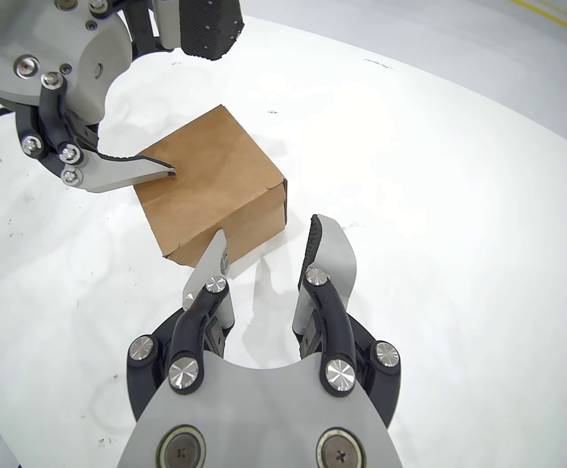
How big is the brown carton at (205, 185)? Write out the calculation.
True size ~ 10.5 cm
Edges: (174, 132), (246, 253)
Size in the image = sqrt((246 - 174)**2 + (253 - 132)**2) = 141 px
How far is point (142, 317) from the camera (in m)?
0.187
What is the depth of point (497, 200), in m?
0.186
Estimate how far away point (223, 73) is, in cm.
27.0
